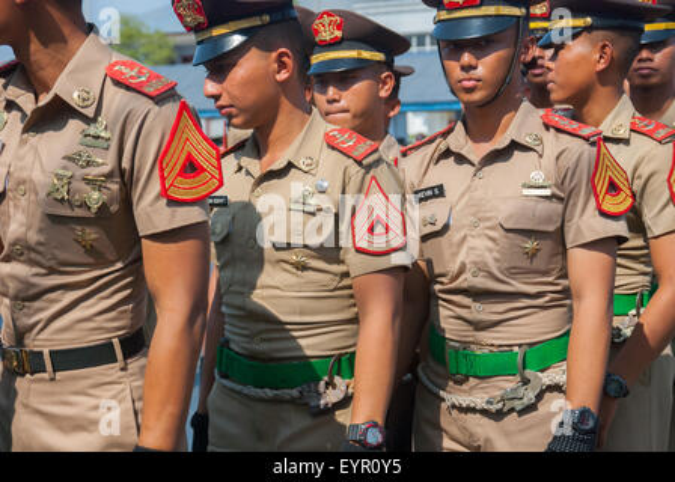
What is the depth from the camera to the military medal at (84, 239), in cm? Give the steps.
Opposite edges: (73, 237), (98, 237)
True span across the line of sight ≈ 6.7 cm
Apparent span = 98 - 73 = 25 px
Focal length ≈ 920 px
Depth = focal length · true span / apparent span = 920 · 6.7 / 25 = 246.6 cm
